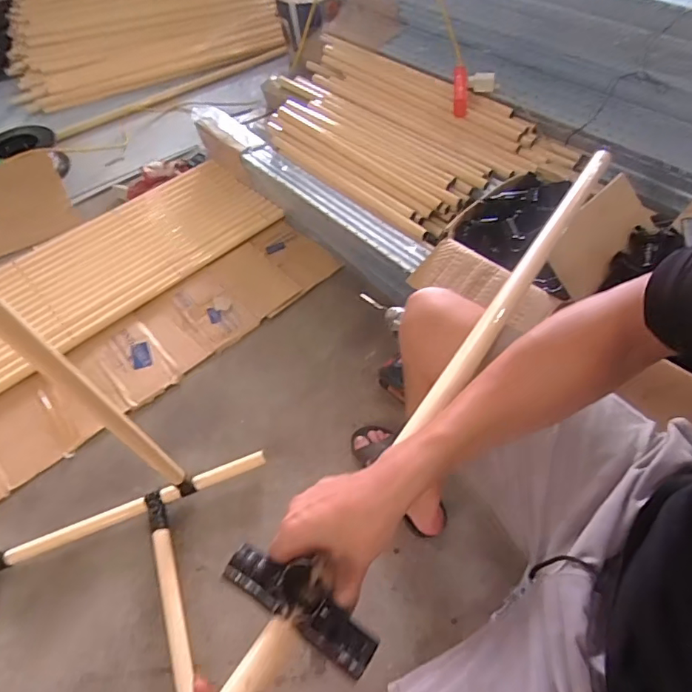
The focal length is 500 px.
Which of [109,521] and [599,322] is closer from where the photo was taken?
[599,322]

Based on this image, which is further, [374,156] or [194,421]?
[374,156]

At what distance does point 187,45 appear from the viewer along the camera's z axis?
202.9 centimetres

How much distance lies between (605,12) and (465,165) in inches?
19.28

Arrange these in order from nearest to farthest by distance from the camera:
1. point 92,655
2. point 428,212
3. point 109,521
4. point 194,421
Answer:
point 92,655 < point 109,521 < point 194,421 < point 428,212

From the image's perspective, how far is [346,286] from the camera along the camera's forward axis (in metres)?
1.23

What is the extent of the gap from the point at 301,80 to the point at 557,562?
158.4 cm

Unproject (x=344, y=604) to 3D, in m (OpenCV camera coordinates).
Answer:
(-0.001, 0.203, 0.407)

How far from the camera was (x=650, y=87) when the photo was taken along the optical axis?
1.14 meters

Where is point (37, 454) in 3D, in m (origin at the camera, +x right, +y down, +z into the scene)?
(-0.637, 0.223, 1.083)

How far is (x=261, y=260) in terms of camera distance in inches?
52.61

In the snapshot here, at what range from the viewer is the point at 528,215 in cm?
101.0

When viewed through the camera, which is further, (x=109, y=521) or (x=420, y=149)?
(x=420, y=149)

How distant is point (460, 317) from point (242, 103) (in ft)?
4.90

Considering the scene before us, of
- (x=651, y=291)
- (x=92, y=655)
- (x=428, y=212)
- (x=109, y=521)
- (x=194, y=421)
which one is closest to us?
(x=651, y=291)

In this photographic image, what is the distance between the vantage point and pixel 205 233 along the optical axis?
1450mm

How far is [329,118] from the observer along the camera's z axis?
1.40 m

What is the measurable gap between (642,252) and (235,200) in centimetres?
110.4

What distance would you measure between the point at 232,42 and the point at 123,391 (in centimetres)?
160.6

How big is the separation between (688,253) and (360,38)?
1534 millimetres

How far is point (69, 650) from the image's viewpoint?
33.82 inches

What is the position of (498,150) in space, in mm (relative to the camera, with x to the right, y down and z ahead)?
(408, -523, 1309)

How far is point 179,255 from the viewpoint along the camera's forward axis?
1.40m
